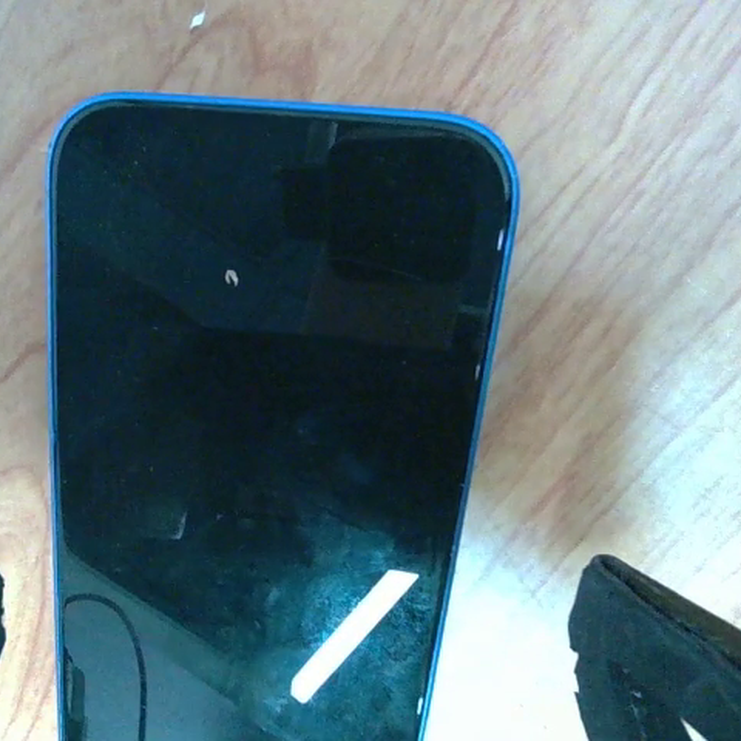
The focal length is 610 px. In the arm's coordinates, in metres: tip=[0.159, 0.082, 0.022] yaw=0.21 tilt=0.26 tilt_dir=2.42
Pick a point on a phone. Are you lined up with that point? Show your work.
Phone: pixel (277, 274)
Going straight down, the gripper lands at: (301, 535)
Offset right in the picture: about -0.004 m
Offset up in the picture: about 0.046 m
Picture right, in the arm's axes = (cos(yaw), sin(yaw)) = (cos(0.21), sin(0.21)) = (0.978, 0.208)
Picture up, in the arm's axes = (-sin(yaw), cos(yaw)) = (-0.208, 0.978)
Move = offset right * picture right + offset up * picture up = -0.004 * (0.978, 0.208) + 0.046 * (-0.208, 0.978) = (-0.013, 0.044) m
New position = tip + move = (0.159, 0.082) + (-0.013, 0.044) = (0.146, 0.126) m
Length of the move = sqrt((-0.013)^2 + 0.044^2) = 0.046 m
Lined up (within 0.02 m)? 0.046 >= 0.02, so no
